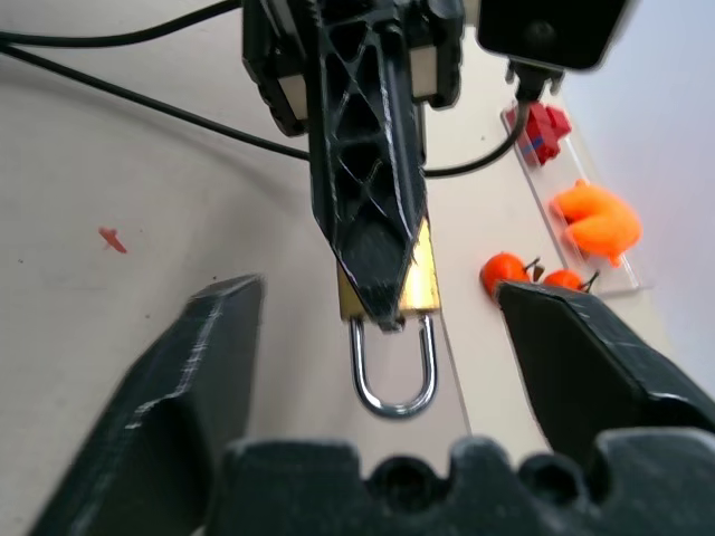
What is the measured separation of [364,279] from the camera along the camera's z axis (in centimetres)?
9.5

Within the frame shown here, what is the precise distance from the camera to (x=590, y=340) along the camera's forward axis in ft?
0.224

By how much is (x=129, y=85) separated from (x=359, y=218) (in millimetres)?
195

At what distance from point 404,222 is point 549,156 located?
0.467 meters

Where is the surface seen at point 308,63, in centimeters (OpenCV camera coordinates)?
(-1.1, -5.1, 10.9)

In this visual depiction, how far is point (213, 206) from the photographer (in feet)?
0.764

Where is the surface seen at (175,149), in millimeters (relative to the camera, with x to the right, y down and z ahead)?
(-94, -62, 231)

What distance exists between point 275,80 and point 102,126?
133 millimetres

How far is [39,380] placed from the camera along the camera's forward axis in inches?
6.22

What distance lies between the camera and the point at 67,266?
0.178 m

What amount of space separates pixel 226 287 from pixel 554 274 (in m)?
0.361

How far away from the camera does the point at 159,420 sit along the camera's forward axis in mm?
59

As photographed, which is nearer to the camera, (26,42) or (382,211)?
(382,211)

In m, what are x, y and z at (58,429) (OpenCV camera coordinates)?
(-0.107, 0.059, 0.156)

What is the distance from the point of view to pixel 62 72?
20.4 cm

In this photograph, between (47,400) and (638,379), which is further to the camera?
(47,400)

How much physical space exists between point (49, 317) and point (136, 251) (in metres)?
0.045

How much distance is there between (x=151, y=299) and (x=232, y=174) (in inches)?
3.47

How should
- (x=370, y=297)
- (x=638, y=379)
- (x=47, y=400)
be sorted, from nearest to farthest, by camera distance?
(x=638, y=379), (x=370, y=297), (x=47, y=400)

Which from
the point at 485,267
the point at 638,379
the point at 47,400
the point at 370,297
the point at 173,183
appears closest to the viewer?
the point at 638,379

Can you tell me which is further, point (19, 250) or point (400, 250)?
point (19, 250)

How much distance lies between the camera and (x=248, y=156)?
259 millimetres

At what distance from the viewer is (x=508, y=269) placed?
340 millimetres
